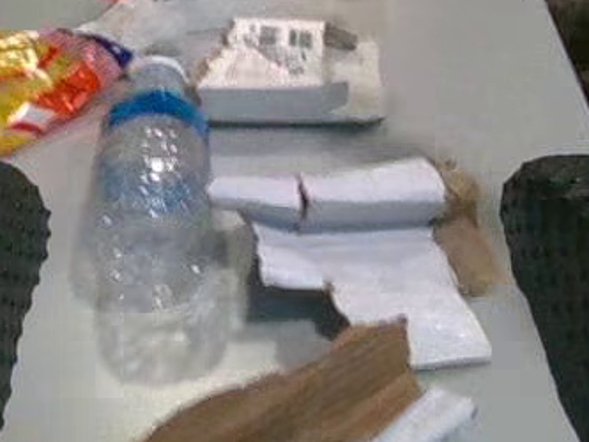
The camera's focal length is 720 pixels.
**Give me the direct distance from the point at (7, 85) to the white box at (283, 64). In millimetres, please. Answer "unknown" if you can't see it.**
approx. 149 millimeters

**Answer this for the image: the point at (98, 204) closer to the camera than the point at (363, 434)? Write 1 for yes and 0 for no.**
0

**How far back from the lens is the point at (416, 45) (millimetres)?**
approx. 442 millimeters

